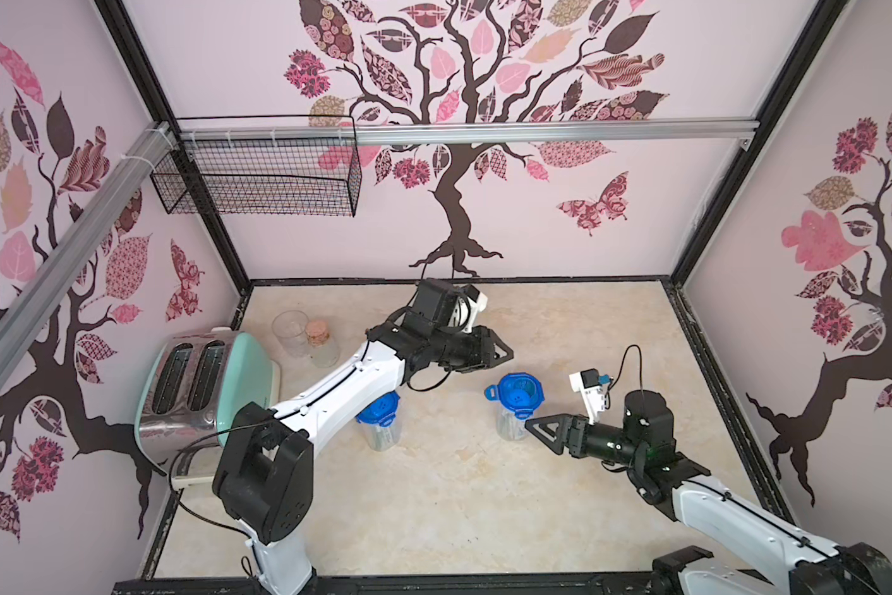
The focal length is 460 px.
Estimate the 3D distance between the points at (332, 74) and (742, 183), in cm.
90.4
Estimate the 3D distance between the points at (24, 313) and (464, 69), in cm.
79.9
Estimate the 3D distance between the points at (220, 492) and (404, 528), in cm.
43.2
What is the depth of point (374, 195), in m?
1.086
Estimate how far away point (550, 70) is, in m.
0.873
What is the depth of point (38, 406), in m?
0.643
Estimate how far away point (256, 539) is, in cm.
50.4
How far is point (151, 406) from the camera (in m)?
0.793
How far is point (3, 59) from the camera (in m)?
0.592
